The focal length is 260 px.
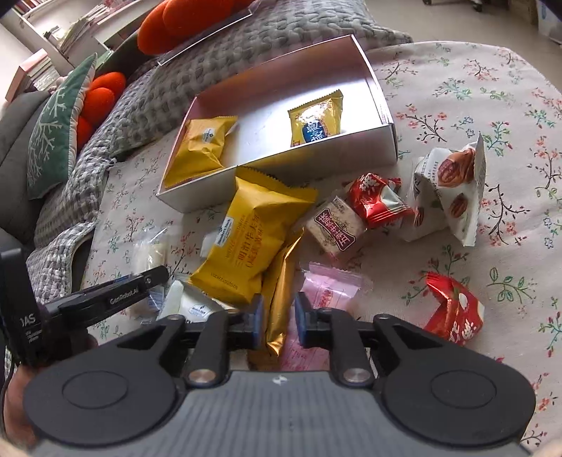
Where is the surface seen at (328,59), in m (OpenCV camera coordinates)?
(0.067, -0.239, 0.283)

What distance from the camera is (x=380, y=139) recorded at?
0.594 feet

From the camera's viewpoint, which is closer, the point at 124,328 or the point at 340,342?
the point at 340,342

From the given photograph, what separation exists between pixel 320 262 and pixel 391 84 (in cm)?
22.8

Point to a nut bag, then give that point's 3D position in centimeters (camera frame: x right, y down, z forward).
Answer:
(452, 189), at (10.5, -3.0, 13.0)

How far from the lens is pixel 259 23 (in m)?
0.330

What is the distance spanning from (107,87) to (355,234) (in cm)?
80.9

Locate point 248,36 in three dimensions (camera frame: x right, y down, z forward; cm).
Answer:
(-4.8, -32.3, 32.4)

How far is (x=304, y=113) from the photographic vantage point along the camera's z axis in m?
0.240

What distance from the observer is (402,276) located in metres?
0.168

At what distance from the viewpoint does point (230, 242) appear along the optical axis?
0.192 m

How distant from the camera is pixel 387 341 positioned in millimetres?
71

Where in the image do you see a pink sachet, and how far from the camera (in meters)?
[326,291], 0.154 meters

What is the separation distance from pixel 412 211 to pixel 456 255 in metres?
0.047

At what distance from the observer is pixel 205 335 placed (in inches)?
2.99

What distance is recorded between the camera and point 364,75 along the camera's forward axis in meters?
0.262

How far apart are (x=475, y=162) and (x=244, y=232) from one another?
170 mm

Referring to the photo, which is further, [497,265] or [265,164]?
[265,164]

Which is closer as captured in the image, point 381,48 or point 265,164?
point 265,164

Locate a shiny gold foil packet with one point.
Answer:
(281, 299)
